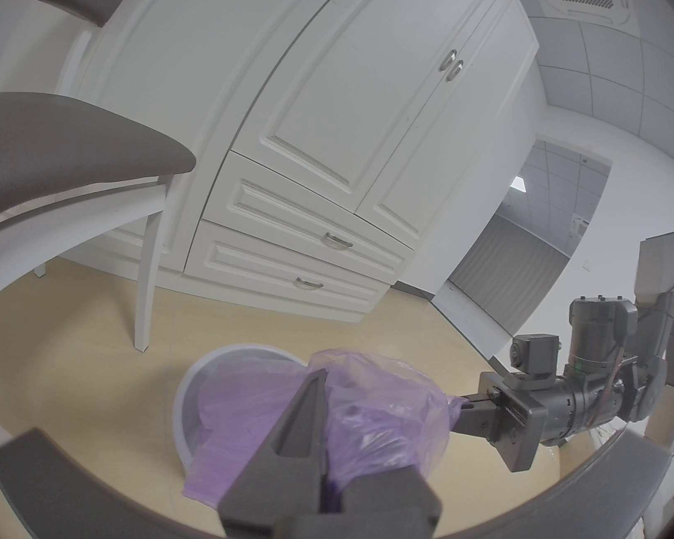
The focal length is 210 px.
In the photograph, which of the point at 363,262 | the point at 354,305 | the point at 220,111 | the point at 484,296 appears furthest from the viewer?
the point at 484,296

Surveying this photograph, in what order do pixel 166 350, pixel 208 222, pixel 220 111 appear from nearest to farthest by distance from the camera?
pixel 220 111 < pixel 166 350 < pixel 208 222

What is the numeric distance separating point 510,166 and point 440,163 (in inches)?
75.87

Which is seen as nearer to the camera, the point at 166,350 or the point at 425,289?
the point at 166,350

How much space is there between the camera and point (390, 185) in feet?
2.147

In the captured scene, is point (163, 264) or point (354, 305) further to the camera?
point (354, 305)

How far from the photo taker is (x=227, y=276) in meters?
0.597

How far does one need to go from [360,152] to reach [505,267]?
6349 millimetres

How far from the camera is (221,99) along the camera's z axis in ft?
1.111

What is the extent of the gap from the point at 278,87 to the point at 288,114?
66 mm

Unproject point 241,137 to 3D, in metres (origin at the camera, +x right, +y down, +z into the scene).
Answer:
(-0.212, -0.297, 0.405)

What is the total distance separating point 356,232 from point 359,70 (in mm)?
474

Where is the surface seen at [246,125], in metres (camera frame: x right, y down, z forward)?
(-0.199, -0.320, 0.396)

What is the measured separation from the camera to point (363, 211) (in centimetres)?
67.0

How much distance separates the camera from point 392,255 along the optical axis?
843 millimetres

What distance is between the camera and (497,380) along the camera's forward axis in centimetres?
16.0

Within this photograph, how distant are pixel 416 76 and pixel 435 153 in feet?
0.873

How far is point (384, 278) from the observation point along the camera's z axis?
0.904 m

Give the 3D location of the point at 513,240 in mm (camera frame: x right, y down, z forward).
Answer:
(4840, -763, 4888)

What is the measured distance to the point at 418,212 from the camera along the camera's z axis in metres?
0.777

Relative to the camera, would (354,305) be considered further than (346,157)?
Yes

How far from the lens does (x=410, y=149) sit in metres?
0.605

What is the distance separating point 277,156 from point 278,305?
1.655ft
